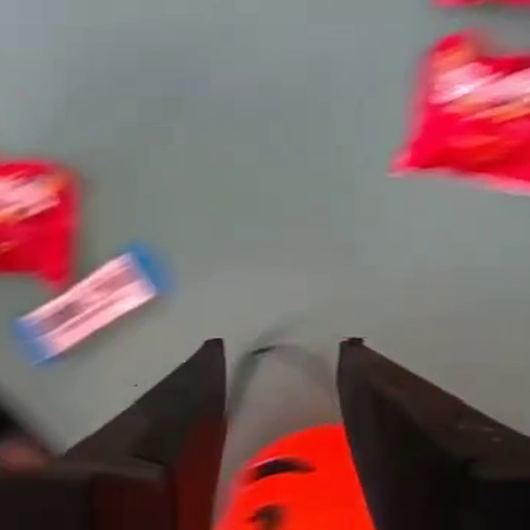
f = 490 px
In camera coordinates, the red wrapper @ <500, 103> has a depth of 250 mm.
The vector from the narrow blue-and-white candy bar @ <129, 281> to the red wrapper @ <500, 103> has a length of 223 mm.
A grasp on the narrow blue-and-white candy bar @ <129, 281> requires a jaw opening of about 31 mm.
